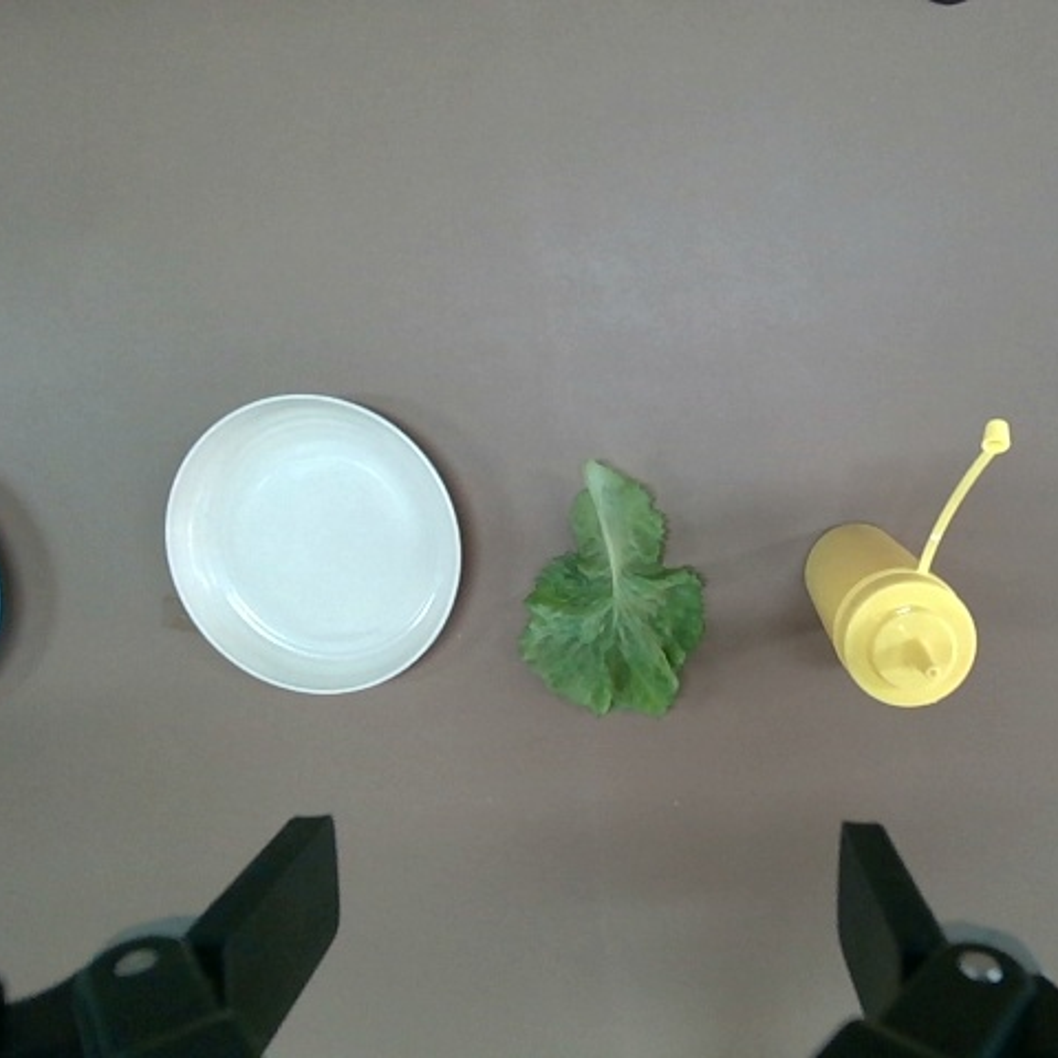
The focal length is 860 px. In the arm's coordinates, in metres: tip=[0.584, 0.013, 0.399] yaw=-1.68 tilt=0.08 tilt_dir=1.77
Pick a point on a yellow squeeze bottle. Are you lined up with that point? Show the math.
Yellow squeeze bottle: pixel (900, 629)
Going straight down, the gripper lands at: (679, 537)
Gap right in the picture ≈ 0.108 m
Gap up in the picture ≈ -0.017 m
Picture right, in the arm's axes = (cos(yaw), sin(yaw)) = (cos(-1.68), sin(-1.68)) = (-0.109, -0.994)
Picture up, in the arm's axes = (-sin(yaw), cos(yaw)) = (0.994, -0.109)
Move = gap right × picture right + gap up × picture up = 0.108 × (-0.109, -0.994) + (-0.017) × (0.994, -0.109) = (-0.029, -0.105) m
New position = tip + move = (0.584, 0.013) + (-0.029, -0.105) = (0.555, -0.092) m
Distance to move = √((-0.029)² + (-0.105)²) = 0.109 m
Lined up (within 0.02 m)? 0.109 ≥ 0.02, so no
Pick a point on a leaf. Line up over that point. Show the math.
Leaf: pixel (616, 622)
Going straight down, the gripper lands at: (679, 537)
Gap right in the picture ≈ -0.040 m
Gap up in the picture ≈ -0.054 m
Picture right, in the arm's axes = (cos(yaw), sin(yaw)) = (cos(-1.68), sin(-1.68)) = (-0.109, -0.994)
Picture up, in the arm's axes = (-sin(yaw), cos(yaw)) = (0.994, -0.109)
Move = gap right × picture right + gap up × picture up = -0.040 × (-0.109, -0.994) + (-0.054) × (0.994, -0.109) = (-0.049, 0.046) m
New position = tip + move = (0.584, 0.013) + (-0.049, 0.046) = (0.535, 0.059) m
Distance to move = √((-0.049)² + 0.046²) = 0.067 m
Lined up to begin with (within 0.02 m)? 0.067 ≥ 0.02, so no
